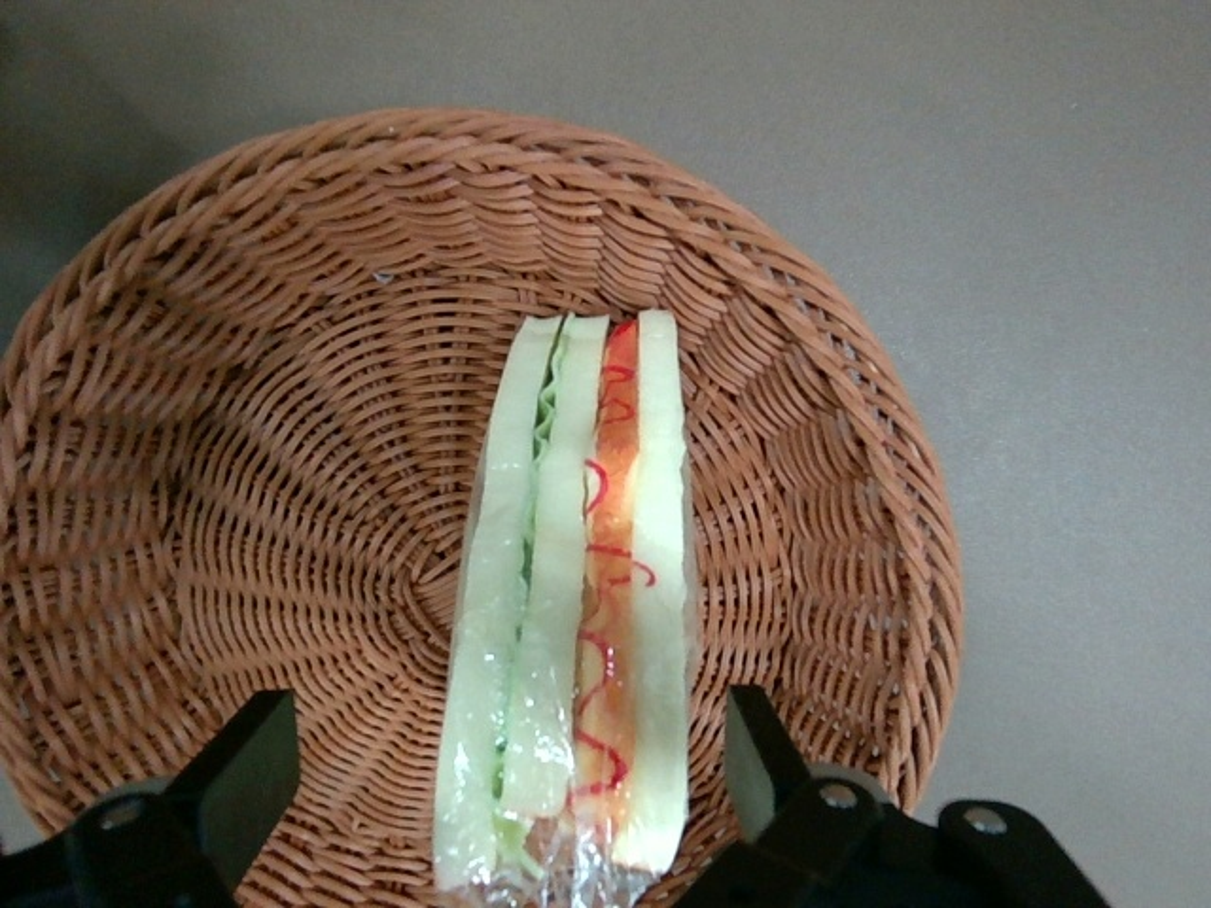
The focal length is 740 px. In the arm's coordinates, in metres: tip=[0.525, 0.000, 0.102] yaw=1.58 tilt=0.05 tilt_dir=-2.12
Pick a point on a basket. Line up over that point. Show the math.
Basket: pixel (246, 398)
Where the gripper would land: (556, 698)
Offset right in the image ~ -0.112 m
Offset up in the image ~ 0.064 m
Image right, in the arm's axes = (cos(yaw), sin(yaw)) = (cos(1.58), sin(1.58)) = (-0.009, 1.000)
Image up, in the arm's axes = (-sin(yaw), cos(yaw)) = (-1.000, -0.009)
Move = offset right * image right + offset up * image up = -0.112 * (-0.009, 1.000) + 0.064 * (-1.000, -0.009) = (-0.063, -0.113) m
New position = tip + move = (0.525, 0.000) + (-0.063, -0.113) = (0.462, -0.113) m
Distance to move = sqrt((-0.063)**2 + (-0.113)**2) = 0.129 m
Already lined up (within 0.02 m)? 0.129 >= 0.02, so no
